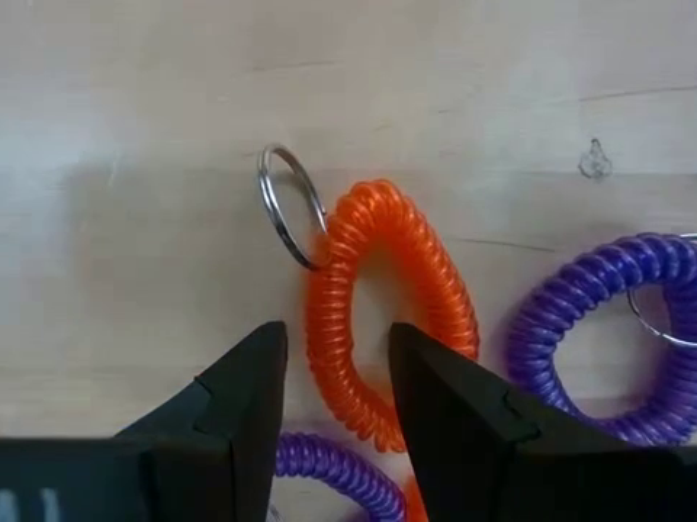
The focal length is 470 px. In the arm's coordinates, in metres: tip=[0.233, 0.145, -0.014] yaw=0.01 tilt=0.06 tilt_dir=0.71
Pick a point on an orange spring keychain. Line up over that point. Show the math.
Orange spring keychain: pixel (378, 219)
Where the gripper would land: (346, 347)
Offset right in the picture ≈ 0.003 m
Offset up in the picture ≈ 0.032 m
Picture right, in the arm's axes = (cos(yaw), sin(yaw)) = (cos(0.01), sin(0.01)) = (1.000, 0.010)
Picture up, in the arm's axes = (-sin(yaw), cos(yaw)) = (-0.010, 1.000)
Move = offset right × picture right + offset up × picture up = 0.003 × (1.000, 0.010) + 0.032 × (-0.010, 1.000) = (0.003, 0.032) m
Goal = tip + move = (0.233, 0.145) + (0.003, 0.032) = (0.236, 0.177) m
Distance to move = √(0.003² + 0.032²) = 0.032 m
Lined up before the move (within 0.02 m)? 0.032 ≥ 0.02, so no
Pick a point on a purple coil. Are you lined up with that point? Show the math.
Purple coil: pixel (652, 258)
Where the gripper would land: (346, 347)
Offset right in the picture ≈ 0.058 m
Offset up in the picture ≈ 0.024 m
Picture right, in the arm's axes = (cos(yaw), sin(yaw)) = (cos(0.01), sin(0.01)) = (1.000, 0.010)
Picture up, in the arm's axes = (-sin(yaw), cos(yaw)) = (-0.010, 1.000)
Move = offset right × picture right + offset up × picture up = 0.058 × (1.000, 0.010) + 0.024 × (-0.010, 1.000) = (0.058, 0.025) m
Goal = tip + move = (0.233, 0.145) + (0.058, 0.025) = (0.291, 0.170) m
Distance to move = √(0.058² + 0.025²) = 0.063 m
Lined up (within 0.02 m)? 0.063 ≥ 0.02, so no
